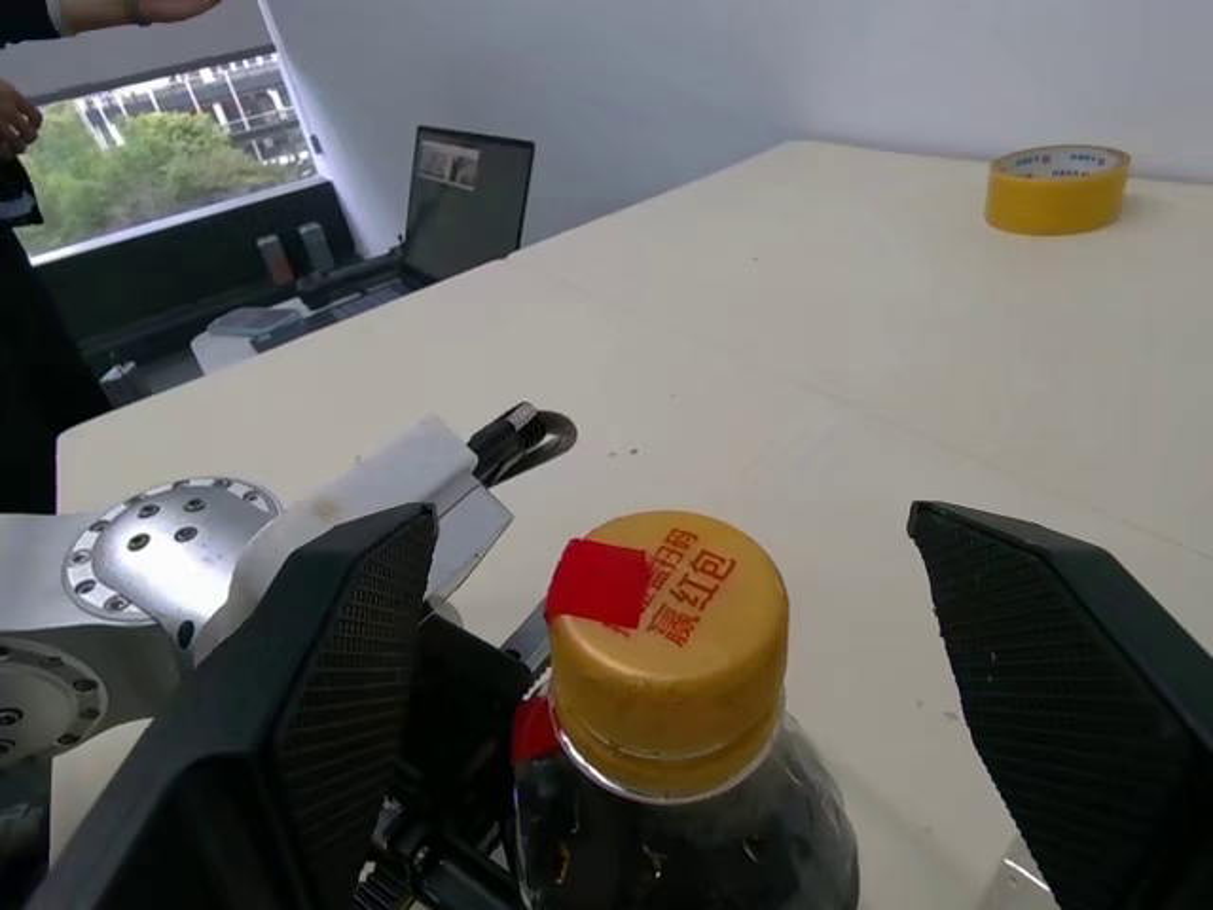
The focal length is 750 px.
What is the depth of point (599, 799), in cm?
9.3
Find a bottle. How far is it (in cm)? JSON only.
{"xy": [671, 787], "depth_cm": 8.7}
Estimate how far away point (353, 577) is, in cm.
7.5
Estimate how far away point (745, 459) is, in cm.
37.5
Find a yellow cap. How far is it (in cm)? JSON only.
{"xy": [668, 702], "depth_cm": 8.0}
